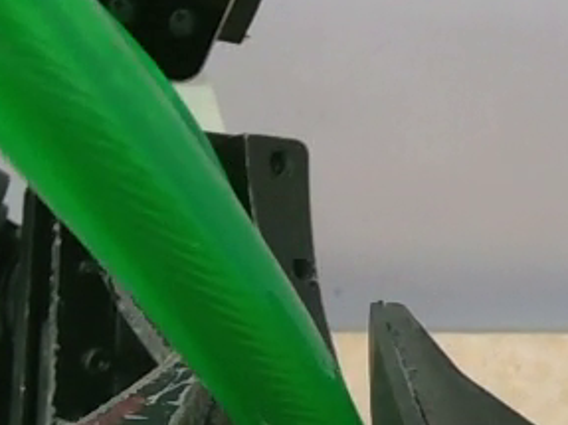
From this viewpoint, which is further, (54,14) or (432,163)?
(432,163)

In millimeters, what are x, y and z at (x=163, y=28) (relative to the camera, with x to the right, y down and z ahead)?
(-34, -53, 246)

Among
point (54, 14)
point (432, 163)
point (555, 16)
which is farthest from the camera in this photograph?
point (432, 163)

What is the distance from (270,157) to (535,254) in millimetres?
559

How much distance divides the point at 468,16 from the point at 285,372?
0.551 metres

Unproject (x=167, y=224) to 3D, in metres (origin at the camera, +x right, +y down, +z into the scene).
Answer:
(-0.010, 0.001, 0.078)

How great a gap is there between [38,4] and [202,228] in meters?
0.025

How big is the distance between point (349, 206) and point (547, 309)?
23.3 cm

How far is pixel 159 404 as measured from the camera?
99mm

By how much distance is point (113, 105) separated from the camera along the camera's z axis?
7.2 centimetres

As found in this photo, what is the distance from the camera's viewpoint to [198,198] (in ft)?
0.261

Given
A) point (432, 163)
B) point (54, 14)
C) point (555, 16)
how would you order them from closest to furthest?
point (54, 14), point (555, 16), point (432, 163)

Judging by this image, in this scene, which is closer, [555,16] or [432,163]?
[555,16]

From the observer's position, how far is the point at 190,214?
0.260 ft

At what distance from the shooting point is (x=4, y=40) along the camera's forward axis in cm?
6.6

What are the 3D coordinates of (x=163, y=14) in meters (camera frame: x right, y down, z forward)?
(-0.033, -0.056, 0.243)

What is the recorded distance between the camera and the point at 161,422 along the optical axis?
93mm

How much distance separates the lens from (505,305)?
2.593ft

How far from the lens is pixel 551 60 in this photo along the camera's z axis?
62.7 centimetres

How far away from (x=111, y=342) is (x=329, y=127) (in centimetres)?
46.2

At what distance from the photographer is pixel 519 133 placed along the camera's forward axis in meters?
0.668

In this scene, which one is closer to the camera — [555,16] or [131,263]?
[131,263]
